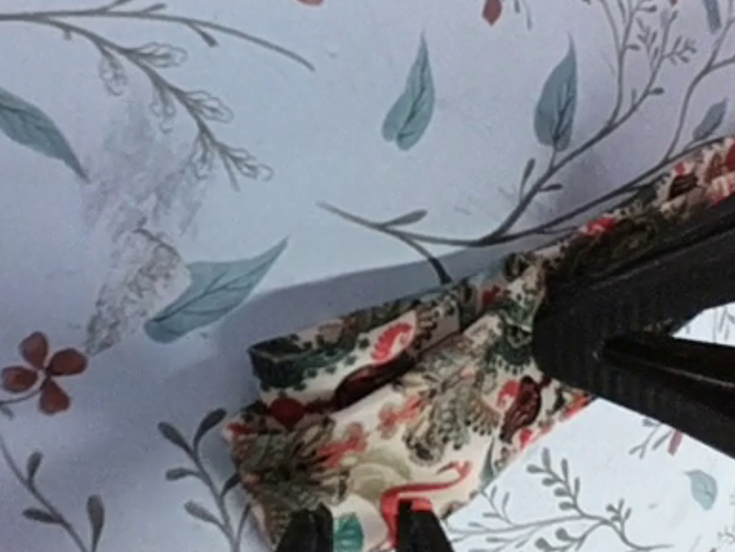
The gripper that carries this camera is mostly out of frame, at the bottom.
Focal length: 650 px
Operator: Sideways move to line up with the small loose roll at (x=389, y=415), please. Answer in cm. Format: JSON Positive means right.
Robot: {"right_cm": 0.4}
Operator: what's the forward distance to the small loose roll at (x=389, y=415) from the fingertips along the gripper's axis
Answer in cm. Format: JSON
Robot: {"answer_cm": 2.3}
